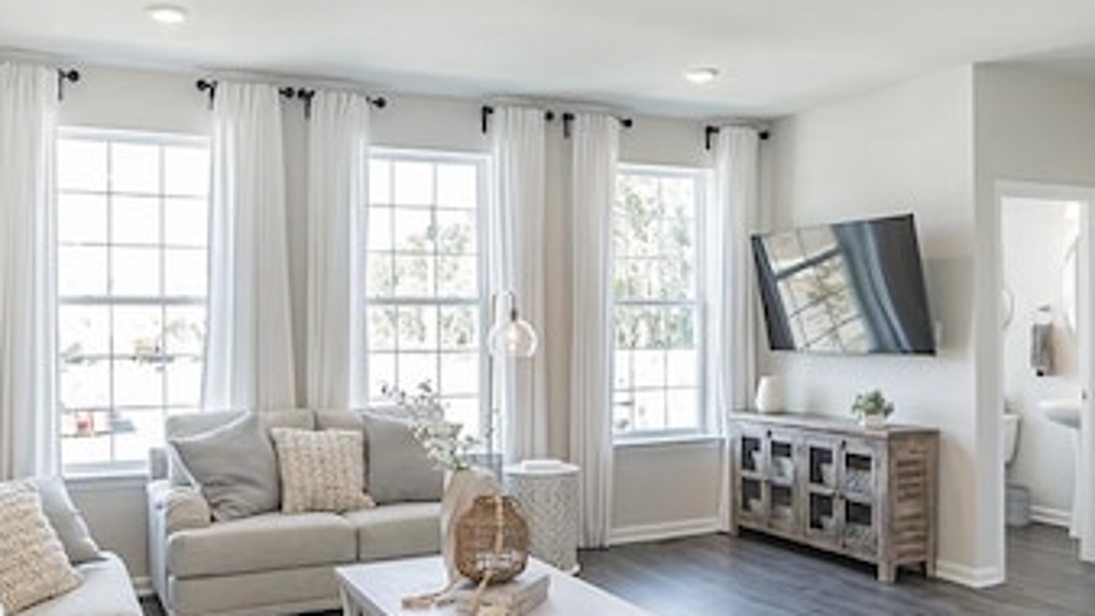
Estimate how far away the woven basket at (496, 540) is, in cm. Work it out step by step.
Opposite edges: (491, 494), (491, 586)
Actual size ≈ 28.8 cm
Size in the image = 586 − 494 = 92 px
Focal length ≈ 1020 px
Distance = focal length × actual size / size in the image = 1020 × 28.8 / 92 = 319.3 cm
